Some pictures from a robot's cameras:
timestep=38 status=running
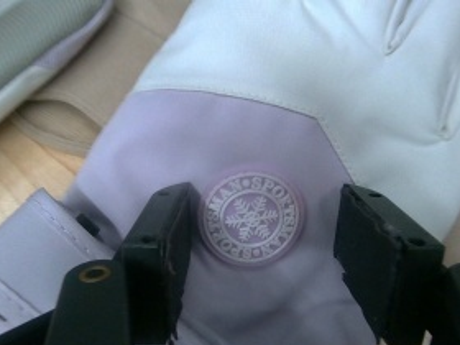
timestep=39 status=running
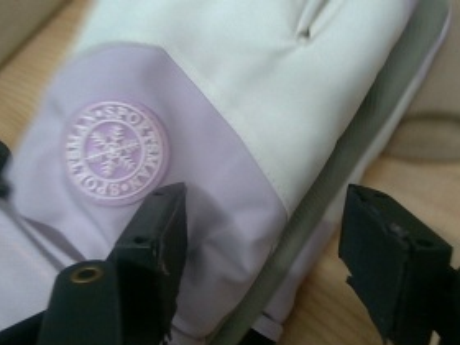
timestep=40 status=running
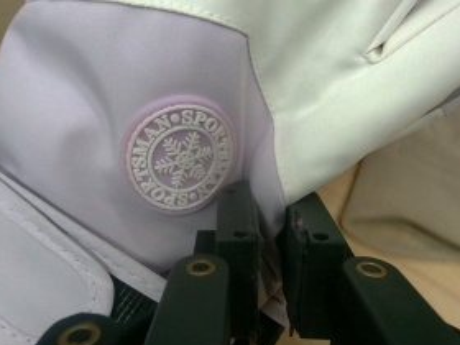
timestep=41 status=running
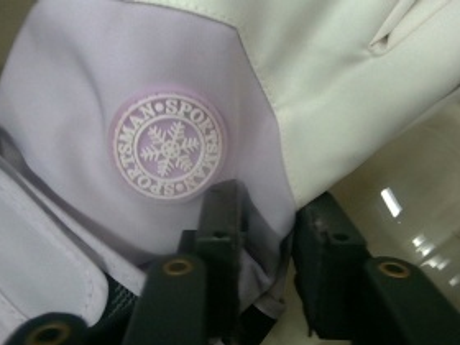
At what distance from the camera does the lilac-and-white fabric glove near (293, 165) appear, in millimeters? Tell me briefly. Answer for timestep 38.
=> Approximately 94 mm.
